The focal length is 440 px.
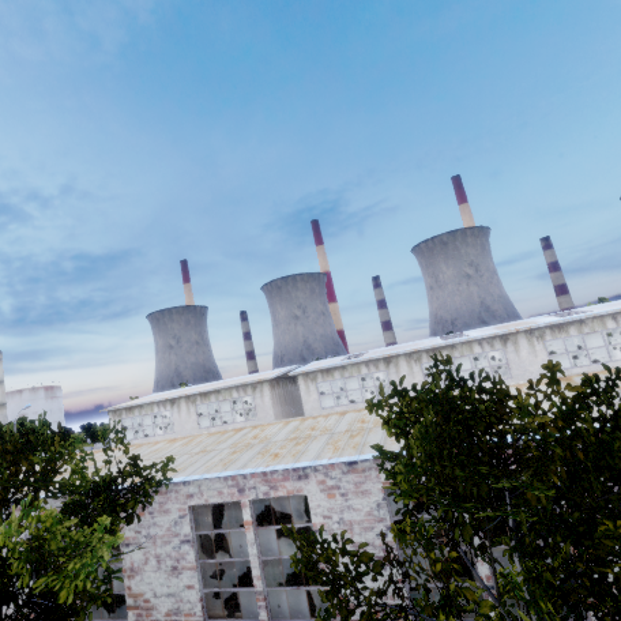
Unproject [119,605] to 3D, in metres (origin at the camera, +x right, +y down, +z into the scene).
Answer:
(-6.70, 10.30, 14.58)

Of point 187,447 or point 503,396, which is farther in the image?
point 187,447

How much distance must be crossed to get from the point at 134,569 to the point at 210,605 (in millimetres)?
4085

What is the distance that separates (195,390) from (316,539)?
3449cm

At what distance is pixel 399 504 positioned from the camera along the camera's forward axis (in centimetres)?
1967

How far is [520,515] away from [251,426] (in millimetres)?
15062

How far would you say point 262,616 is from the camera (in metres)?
11.7

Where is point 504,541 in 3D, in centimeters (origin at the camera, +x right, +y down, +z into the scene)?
(173, 212, 421)

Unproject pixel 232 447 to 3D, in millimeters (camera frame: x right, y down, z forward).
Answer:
(-2883, 4952, 15363)

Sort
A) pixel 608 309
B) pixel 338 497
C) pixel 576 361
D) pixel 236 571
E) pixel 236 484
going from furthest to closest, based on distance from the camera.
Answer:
1. pixel 576 361
2. pixel 608 309
3. pixel 236 571
4. pixel 236 484
5. pixel 338 497

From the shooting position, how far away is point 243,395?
119 ft

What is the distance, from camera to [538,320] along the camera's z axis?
112ft

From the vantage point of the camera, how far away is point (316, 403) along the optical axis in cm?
3454

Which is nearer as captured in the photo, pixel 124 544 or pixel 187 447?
pixel 124 544

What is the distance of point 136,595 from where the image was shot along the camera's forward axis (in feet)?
41.6

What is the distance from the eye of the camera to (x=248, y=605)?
15.0 m

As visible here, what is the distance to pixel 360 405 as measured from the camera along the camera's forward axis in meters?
33.7

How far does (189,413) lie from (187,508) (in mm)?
25891

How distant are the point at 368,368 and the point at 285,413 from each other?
9.12 metres

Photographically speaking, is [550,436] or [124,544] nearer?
[550,436]

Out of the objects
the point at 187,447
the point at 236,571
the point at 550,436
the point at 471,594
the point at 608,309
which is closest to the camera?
the point at 550,436

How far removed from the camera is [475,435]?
5787 millimetres

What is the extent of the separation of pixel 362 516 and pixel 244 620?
456cm
